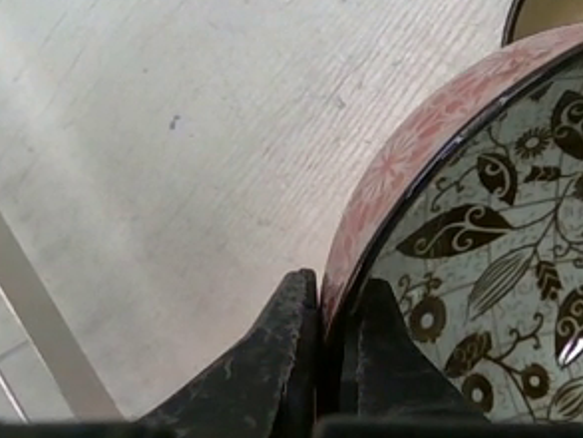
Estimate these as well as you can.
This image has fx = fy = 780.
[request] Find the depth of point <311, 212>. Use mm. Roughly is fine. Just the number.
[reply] 362
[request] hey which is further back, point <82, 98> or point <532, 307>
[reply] point <82, 98>
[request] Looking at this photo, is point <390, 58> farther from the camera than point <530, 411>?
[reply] Yep
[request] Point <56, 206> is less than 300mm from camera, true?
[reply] Nope
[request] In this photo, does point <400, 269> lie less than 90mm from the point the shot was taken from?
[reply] Nope
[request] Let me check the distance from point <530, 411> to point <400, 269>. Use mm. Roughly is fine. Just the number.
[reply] 49
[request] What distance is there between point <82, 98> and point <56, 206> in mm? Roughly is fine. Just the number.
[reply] 53
